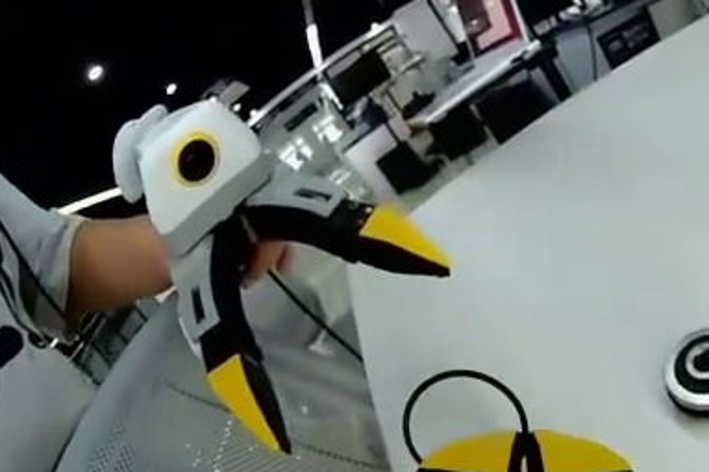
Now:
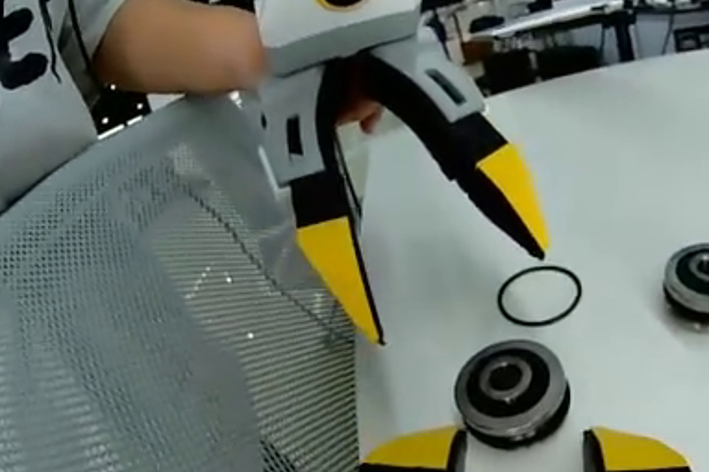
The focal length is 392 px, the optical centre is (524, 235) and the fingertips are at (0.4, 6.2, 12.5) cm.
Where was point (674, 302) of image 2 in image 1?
[680, 404]
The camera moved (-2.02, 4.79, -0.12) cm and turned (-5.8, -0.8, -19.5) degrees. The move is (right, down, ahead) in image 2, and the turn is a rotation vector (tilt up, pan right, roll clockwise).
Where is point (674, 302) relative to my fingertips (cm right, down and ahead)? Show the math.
In image 1: (680, 404)
Lens distortion: too large to triangulate
Depth by eye ≈ 15.7 cm
Right of the camera ≈ 6.4 cm
Down from the camera ≈ 2.8 cm
Offset = (right, down, depth) - fingertips = (6.4, 2.8, 15.7) - (0.4, 6.2, 12.5) = (6.0, -3.4, 3.2) cm
Between the fingers? no
